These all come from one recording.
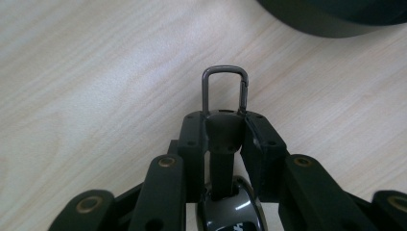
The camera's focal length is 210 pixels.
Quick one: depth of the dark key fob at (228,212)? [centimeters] 8.9
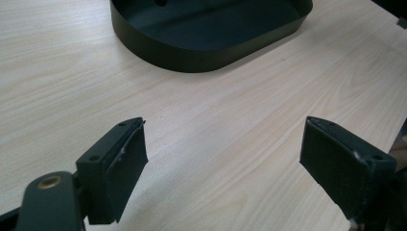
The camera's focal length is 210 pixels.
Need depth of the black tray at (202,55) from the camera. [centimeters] 18.9
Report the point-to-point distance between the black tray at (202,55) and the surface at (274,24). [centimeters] 16.5
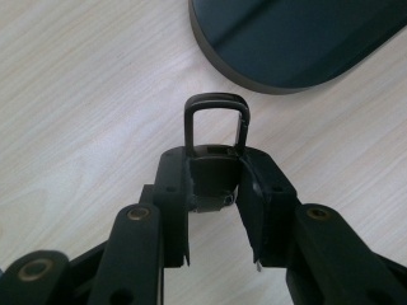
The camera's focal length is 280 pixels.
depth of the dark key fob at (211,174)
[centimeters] 10.7
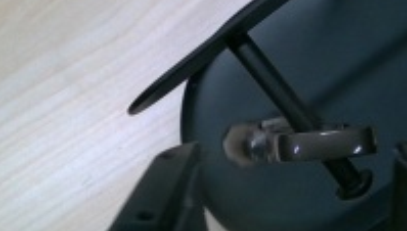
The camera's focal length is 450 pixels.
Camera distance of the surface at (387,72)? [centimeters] 26.2
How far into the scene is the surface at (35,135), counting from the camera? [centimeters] 27.6
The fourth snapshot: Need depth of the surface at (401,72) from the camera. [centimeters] 26.1
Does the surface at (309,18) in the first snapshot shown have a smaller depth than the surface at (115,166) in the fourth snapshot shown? Yes
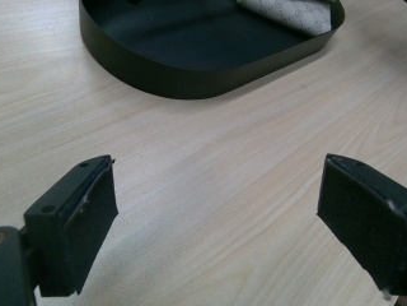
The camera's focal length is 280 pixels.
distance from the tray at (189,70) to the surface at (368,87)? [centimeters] 21.7
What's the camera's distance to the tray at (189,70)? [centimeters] 18.3
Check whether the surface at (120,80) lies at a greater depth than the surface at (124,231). Yes
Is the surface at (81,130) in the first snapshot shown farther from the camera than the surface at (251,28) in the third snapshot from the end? No
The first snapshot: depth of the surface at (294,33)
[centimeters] 12.9
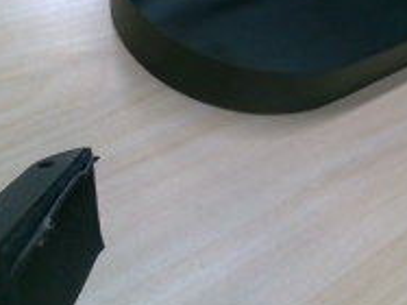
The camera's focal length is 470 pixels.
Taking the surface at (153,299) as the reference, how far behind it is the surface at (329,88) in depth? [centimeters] 4.9
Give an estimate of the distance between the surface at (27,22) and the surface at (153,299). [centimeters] 15.0
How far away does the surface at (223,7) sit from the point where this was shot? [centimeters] 26.1
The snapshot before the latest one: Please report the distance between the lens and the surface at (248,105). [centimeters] 22.6
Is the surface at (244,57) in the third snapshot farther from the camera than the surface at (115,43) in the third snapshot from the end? No
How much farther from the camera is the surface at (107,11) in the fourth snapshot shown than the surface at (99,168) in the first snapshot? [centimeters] 14.4
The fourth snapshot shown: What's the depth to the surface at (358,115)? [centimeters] 26.3
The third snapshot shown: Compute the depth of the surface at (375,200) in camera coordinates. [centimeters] 24.8
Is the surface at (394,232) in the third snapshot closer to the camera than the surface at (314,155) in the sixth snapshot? No
